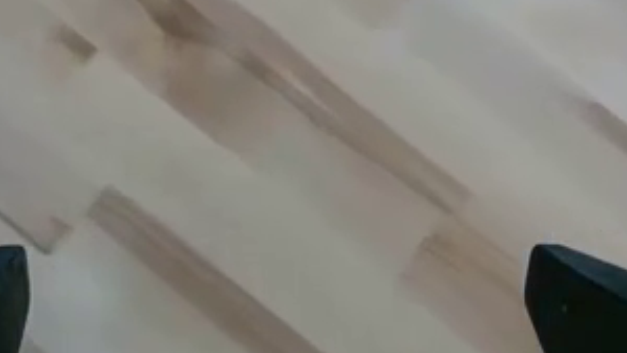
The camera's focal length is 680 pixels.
Judge whether the surface at (582, 268) lies more than 13cm away from the camera. Write 1 for yes and 0 for no. 0
At what distance from the camera does the surface at (605, 59) appear? Around 34.7cm
How far does the surface at (212, 195) lie from the point of view of this shot? Around 30.8cm
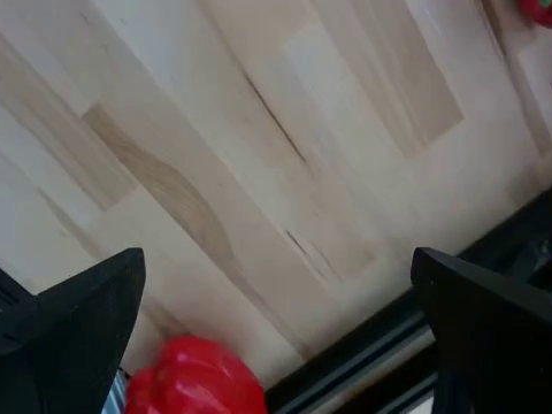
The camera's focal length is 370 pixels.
Judge whether the surface at (291, 248) lies more than 50cm away from the camera. Write 1 for yes and 0 for no. 0
At what distance from the camera does the surface at (202, 83) appear? Around 20.2cm
How far does the surface at (366, 268) lie from the point of view of this shot? Around 25.8cm
